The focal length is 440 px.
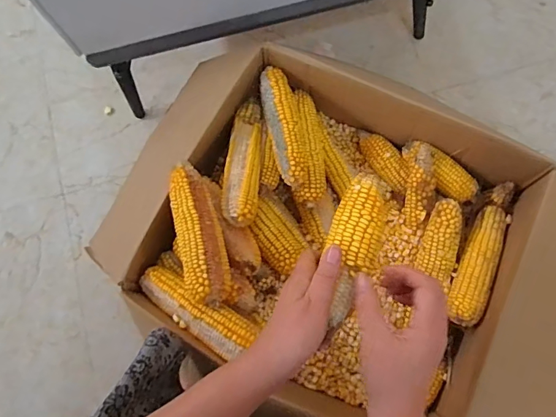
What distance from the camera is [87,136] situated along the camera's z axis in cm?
95.0

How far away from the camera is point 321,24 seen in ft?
3.171

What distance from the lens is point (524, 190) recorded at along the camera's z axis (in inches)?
25.77

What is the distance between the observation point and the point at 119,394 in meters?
0.439

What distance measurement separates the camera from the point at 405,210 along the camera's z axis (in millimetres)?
675

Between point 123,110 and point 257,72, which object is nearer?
point 257,72

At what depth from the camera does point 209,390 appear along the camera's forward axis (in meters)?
0.345

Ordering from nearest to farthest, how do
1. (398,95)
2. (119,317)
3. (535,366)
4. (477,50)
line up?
(535,366)
(398,95)
(119,317)
(477,50)

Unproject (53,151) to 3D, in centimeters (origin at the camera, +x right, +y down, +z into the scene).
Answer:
(-46.3, -11.8, 93.2)

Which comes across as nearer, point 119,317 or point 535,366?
point 535,366

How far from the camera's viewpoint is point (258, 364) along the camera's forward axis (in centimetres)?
35.1

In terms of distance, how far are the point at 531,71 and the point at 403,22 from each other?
29.7cm

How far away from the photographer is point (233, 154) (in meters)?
0.643

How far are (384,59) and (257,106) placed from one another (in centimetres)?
39.9

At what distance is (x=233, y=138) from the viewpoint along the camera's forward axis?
663 mm

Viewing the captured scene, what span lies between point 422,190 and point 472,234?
9.9 centimetres

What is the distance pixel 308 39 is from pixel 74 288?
27.70 inches

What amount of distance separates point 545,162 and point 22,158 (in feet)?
3.175

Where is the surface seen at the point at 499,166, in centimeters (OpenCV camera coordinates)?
(32.6, -6.2, 63.2)

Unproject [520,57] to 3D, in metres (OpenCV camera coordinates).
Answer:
(0.529, -0.330, 0.934)

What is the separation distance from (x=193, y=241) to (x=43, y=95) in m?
0.658

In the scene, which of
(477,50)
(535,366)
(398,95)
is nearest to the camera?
(535,366)
